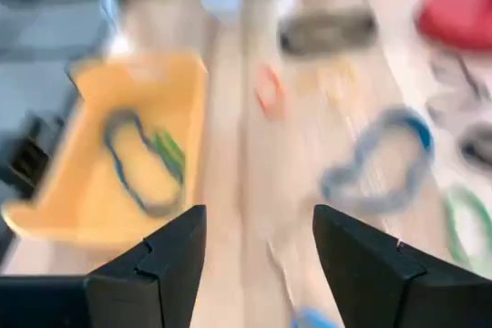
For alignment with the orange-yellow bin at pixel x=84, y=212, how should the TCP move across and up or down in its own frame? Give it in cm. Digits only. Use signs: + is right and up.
-15.9, -9.4
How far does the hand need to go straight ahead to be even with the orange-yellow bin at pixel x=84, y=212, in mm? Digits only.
166
